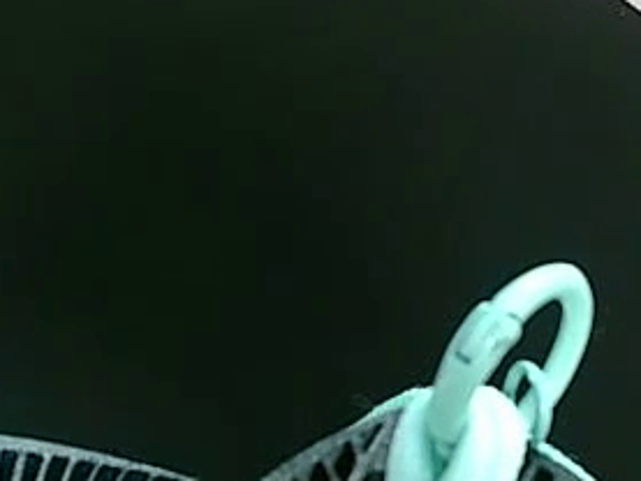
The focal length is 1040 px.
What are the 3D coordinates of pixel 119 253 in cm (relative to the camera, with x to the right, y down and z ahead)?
(-7.9, 0.6, 44.0)

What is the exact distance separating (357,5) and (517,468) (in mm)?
429

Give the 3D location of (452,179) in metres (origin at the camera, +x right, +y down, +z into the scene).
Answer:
(0.056, -0.027, 0.451)

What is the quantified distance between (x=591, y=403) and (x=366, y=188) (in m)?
0.14

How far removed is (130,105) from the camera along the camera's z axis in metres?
0.49

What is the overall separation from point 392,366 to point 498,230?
7.8 centimetres

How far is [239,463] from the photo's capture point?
383mm

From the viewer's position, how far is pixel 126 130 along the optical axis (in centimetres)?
47.7

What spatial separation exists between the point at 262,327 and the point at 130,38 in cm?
17.0

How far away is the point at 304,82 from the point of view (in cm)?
48.8

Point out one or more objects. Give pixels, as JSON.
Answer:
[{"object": "teal ring clip", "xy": [514, 352]}]

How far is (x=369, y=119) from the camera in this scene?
1.553ft

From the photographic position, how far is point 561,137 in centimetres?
46.1

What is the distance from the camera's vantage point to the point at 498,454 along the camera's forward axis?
0.11 meters

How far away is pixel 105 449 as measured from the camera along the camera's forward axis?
391mm
